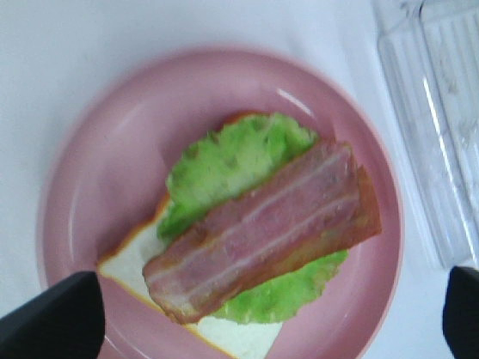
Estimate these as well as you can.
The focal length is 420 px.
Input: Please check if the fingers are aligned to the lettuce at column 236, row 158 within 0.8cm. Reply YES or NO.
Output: NO
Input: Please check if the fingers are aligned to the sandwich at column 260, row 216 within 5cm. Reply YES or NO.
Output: YES
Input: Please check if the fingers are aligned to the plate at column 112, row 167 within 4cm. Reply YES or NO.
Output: NO
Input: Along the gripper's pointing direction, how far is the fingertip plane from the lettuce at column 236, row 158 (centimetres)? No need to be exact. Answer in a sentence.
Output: The approach-axis offset between the TCP and the lettuce at column 236, row 158 is 13cm.
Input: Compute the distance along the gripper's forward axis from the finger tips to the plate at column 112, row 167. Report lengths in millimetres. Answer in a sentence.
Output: Along where the gripper points, the separation between its tips and the plate at column 112, row 167 is 121mm.
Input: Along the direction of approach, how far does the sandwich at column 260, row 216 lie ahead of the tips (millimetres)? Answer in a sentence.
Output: Counting only the direction the gripper points, the sandwich at column 260, row 216 is ahead of the jaw tips by 116mm.
